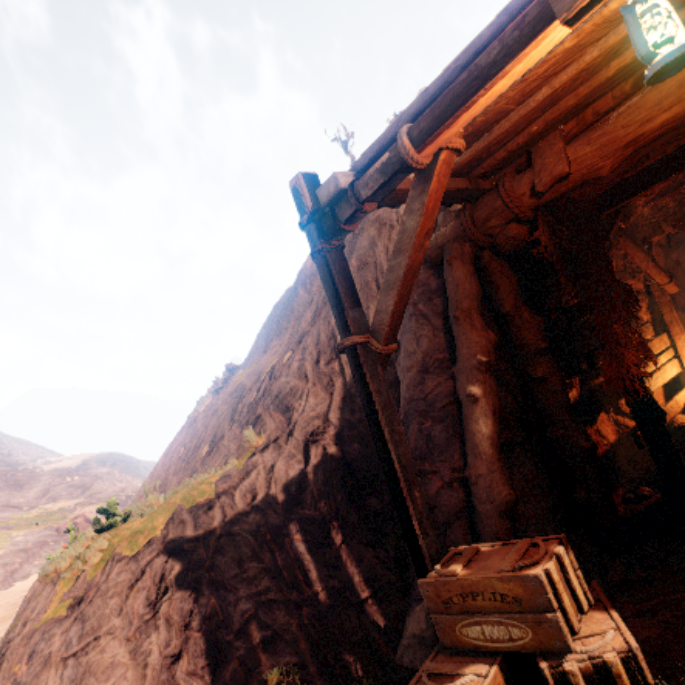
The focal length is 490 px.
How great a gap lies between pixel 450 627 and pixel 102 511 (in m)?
5.18

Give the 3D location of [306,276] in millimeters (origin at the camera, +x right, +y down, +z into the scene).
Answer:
(-973, -1714, 13265)

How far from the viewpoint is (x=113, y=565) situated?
18.9 feet

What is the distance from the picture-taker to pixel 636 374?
6.98 meters

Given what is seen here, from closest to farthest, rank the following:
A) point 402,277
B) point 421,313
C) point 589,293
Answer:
point 402,277 → point 421,313 → point 589,293

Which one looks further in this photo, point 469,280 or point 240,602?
point 469,280

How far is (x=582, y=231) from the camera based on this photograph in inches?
285

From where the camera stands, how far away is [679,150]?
6715 mm

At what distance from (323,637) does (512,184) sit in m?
5.17

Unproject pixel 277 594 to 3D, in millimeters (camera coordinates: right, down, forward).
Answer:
(-725, 2801, 5221)

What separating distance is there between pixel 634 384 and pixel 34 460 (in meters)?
75.9

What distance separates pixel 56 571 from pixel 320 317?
6.11 meters

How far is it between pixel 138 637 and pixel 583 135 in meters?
6.68

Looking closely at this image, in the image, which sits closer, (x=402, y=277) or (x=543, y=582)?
(x=543, y=582)

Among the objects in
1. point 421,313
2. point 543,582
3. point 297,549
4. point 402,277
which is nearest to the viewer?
point 543,582

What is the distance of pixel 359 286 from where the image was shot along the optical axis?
8.71 meters

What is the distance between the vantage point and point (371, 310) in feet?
27.1

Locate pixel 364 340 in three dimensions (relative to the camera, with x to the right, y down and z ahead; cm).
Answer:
(18, 0, 449)

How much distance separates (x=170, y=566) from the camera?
553cm

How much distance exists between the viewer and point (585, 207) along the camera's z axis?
7.17 meters

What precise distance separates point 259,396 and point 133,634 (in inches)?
198

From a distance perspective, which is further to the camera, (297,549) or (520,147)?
(297,549)

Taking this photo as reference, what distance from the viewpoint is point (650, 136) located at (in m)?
4.72
